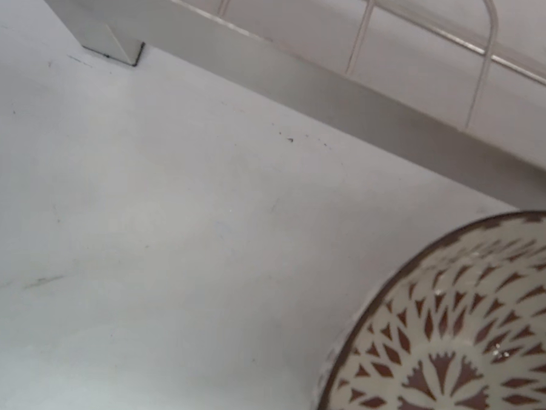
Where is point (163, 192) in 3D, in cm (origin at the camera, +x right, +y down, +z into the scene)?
(-3.8, -0.4, 14.9)

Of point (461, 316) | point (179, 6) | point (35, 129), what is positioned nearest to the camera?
point (179, 6)

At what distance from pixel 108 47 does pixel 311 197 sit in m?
0.09

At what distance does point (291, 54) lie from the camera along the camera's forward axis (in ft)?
0.28

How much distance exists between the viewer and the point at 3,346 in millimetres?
143

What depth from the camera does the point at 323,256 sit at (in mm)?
149

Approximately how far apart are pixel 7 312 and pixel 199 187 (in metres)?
0.07

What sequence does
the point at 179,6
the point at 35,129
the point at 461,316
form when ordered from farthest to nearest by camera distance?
the point at 35,129 → the point at 461,316 → the point at 179,6

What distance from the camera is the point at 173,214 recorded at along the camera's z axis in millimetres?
149

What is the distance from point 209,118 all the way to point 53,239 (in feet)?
0.22

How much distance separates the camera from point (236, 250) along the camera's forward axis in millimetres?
148

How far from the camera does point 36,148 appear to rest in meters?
0.15

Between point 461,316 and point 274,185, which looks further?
point 274,185

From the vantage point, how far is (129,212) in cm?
14.8

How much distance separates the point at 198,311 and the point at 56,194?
62mm

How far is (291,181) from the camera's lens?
0.15m

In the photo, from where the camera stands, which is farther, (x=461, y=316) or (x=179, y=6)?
(x=461, y=316)

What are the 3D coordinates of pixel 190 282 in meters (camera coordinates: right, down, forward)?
(-0.028, 0.026, 0.147)

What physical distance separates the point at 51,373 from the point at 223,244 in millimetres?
69

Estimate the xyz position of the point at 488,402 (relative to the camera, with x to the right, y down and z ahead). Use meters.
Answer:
(0.072, 0.061, 0.129)

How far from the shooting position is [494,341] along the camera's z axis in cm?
12.5

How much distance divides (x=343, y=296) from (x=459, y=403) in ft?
0.17

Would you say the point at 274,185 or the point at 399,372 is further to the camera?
the point at 274,185
